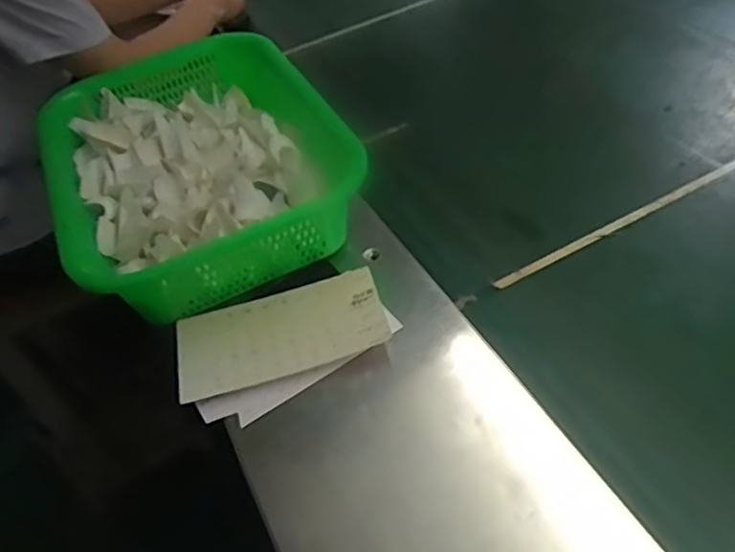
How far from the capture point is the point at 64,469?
123.7 centimetres

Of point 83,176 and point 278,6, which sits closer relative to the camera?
point 83,176

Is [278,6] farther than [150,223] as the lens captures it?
Yes

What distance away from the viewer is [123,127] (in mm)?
740

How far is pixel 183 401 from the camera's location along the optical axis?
53.2 centimetres

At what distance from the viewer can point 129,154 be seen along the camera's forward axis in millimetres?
704

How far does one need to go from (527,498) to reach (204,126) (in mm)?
568

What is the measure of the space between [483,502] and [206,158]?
0.48 m

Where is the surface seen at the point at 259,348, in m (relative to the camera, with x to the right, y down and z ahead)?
(-0.098, 0.066, 0.565)

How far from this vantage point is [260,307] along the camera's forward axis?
2.005ft

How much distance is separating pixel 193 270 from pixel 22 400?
767 mm

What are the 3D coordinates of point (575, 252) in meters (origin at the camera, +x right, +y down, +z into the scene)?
(0.219, -0.025, 0.653)

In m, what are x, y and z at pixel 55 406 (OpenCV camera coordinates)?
(-0.582, 0.244, 1.160)

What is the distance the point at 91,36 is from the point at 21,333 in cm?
50.4

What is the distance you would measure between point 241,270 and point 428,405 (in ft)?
0.71

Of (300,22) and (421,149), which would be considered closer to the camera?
(421,149)

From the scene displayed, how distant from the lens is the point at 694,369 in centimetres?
55.3

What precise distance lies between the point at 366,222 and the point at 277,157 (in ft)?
0.43

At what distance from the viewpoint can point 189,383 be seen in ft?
1.75

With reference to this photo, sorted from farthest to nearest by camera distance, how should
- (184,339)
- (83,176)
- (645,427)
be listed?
(83,176), (184,339), (645,427)

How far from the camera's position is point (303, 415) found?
540 millimetres

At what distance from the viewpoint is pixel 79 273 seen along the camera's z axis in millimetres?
541

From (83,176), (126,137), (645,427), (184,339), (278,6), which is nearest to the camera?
(645,427)
